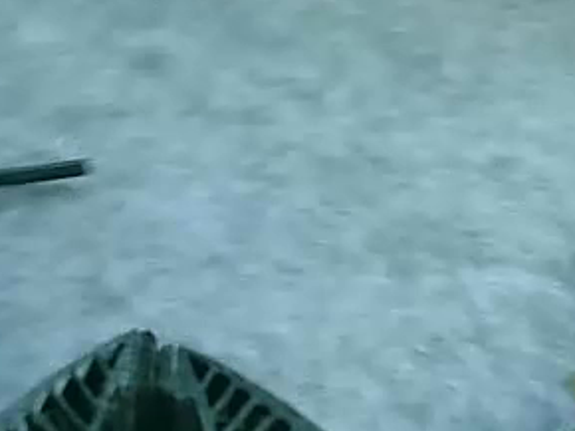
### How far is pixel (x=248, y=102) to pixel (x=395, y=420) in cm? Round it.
Around 9 centimetres.

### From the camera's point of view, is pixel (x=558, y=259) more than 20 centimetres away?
Yes

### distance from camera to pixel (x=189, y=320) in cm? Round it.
Approximately 20 centimetres.

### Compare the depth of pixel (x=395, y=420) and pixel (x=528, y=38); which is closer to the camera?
Pixel (x=395, y=420) is the nearer one.

